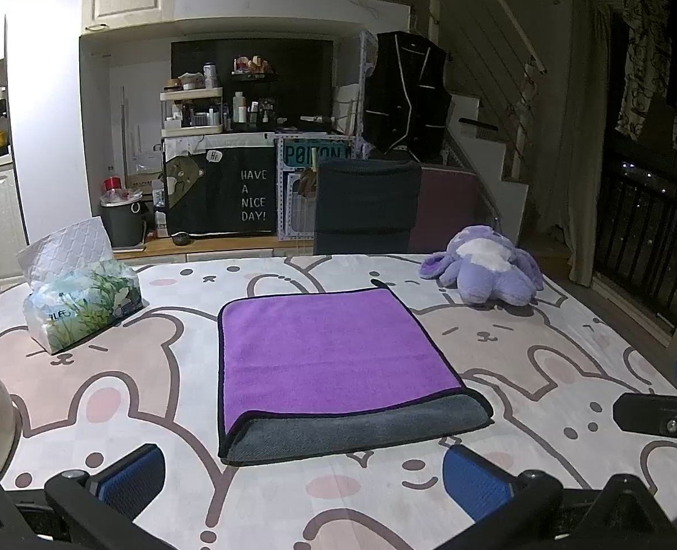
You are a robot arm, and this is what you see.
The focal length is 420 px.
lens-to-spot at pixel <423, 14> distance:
2.01m
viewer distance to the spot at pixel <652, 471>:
0.37m
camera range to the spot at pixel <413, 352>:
0.57m
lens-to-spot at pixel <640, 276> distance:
2.51m
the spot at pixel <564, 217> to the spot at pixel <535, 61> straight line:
1.33m
